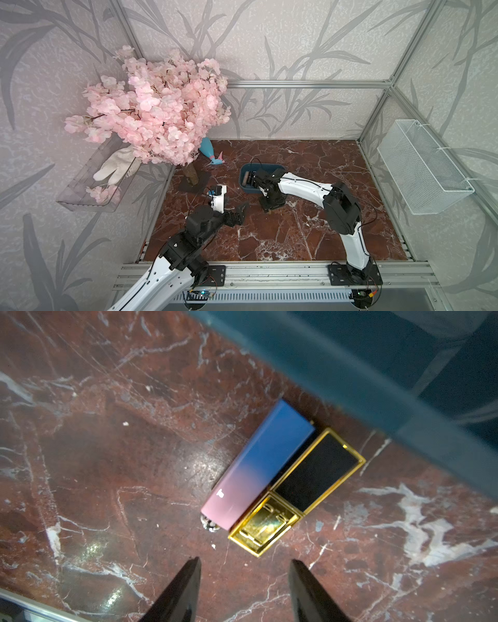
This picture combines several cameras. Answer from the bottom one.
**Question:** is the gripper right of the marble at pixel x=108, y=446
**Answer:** Yes.

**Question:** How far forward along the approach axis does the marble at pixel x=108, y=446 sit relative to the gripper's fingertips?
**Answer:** About 0.041 m, forward only.

